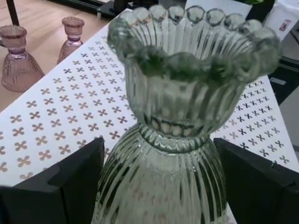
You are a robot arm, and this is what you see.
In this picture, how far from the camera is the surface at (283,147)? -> It's about 17.2 cm away.
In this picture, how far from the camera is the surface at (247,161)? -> It's about 7.6 cm away.
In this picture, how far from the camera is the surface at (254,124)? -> It's about 18.8 cm away.
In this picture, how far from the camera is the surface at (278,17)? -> It's about 325.7 cm away.
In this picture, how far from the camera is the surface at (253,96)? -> It's about 22.0 cm away.
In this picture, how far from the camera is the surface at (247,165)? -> It's about 7.5 cm away.
